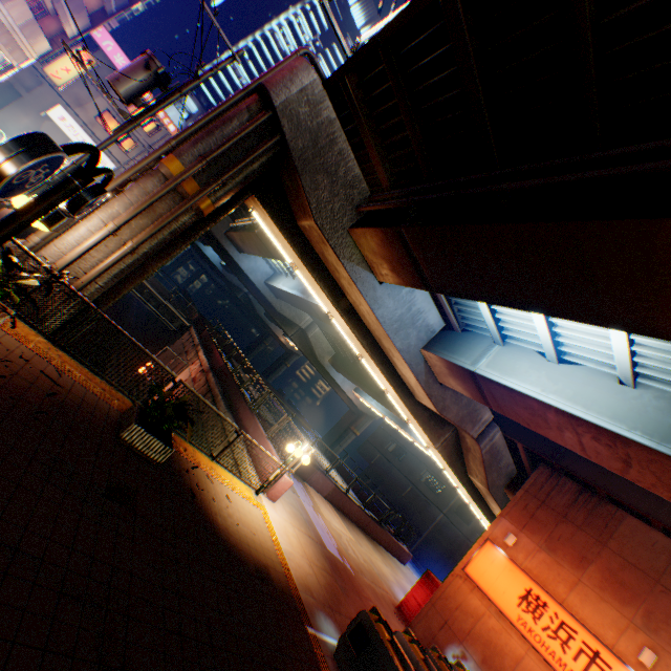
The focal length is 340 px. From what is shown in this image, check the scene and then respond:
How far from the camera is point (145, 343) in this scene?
38.4 meters

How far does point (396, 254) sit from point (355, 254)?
69.7 inches

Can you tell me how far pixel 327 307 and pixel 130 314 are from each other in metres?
41.6

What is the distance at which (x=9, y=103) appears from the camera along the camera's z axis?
32625 mm

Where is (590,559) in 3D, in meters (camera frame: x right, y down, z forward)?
(9.02, 7.91, 11.86)

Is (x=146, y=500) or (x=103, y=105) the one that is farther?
(x=103, y=105)

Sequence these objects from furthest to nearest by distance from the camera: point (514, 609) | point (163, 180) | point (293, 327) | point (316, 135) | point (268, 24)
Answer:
point (268, 24) > point (293, 327) > point (514, 609) > point (316, 135) > point (163, 180)

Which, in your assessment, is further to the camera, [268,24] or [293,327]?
[268,24]

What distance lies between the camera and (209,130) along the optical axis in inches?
335

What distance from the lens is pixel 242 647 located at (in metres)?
5.13

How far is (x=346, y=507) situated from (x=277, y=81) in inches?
837

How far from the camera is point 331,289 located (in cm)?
1210

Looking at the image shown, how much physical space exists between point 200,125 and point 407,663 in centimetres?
1305

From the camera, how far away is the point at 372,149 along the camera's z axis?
902cm

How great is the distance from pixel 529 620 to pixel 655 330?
1188 cm

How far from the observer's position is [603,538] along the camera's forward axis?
1207 cm

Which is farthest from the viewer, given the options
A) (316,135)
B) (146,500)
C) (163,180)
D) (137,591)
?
(316,135)

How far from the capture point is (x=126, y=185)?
8648 mm

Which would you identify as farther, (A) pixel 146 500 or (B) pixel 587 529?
(B) pixel 587 529

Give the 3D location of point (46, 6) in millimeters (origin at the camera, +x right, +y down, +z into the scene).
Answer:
(-18658, -21232, 21672)

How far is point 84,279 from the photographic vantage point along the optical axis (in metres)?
7.82

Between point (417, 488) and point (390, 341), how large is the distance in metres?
38.0

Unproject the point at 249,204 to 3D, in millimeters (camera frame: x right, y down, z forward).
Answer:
(-2896, -4371, 11234)
